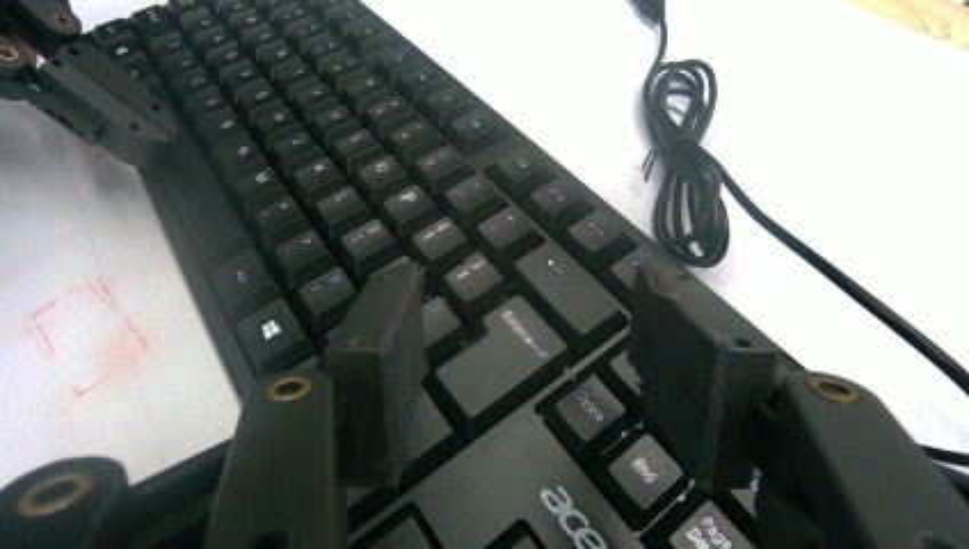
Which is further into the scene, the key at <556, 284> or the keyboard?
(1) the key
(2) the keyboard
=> 2
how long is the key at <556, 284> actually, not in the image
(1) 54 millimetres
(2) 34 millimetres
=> 2
